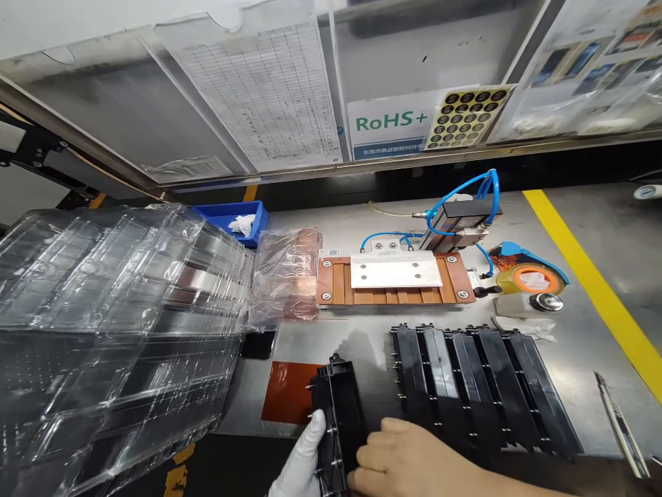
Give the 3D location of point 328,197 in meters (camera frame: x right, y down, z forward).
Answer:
(-0.016, -0.543, 1.744)

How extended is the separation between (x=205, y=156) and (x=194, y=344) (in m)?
0.508

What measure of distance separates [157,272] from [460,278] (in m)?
0.535

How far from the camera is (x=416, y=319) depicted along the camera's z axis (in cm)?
49.3

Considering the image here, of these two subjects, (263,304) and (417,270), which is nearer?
(417,270)

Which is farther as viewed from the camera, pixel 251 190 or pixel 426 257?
pixel 251 190

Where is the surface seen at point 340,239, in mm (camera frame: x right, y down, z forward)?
(26, -35, 614)

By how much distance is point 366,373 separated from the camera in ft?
1.451

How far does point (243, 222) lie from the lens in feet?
2.000

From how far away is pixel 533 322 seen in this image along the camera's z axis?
0.432 meters

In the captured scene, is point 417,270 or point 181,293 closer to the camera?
point 181,293

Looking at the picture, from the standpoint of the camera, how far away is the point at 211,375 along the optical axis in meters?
0.410

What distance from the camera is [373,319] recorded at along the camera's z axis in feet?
1.654

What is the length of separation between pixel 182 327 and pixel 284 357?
24.0cm

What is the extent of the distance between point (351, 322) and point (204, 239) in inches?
15.83

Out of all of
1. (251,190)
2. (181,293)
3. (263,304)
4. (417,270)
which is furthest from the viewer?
(251,190)

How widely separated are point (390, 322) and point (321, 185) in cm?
150.3

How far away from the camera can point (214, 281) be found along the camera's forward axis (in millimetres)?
431

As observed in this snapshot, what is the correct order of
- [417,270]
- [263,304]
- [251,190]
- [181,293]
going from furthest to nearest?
[251,190], [263,304], [417,270], [181,293]

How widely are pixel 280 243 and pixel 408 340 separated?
16.60 inches

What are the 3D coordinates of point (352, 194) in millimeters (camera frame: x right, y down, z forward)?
(171, -582, 1757)

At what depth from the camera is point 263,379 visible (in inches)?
18.58

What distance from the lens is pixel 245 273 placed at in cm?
54.5
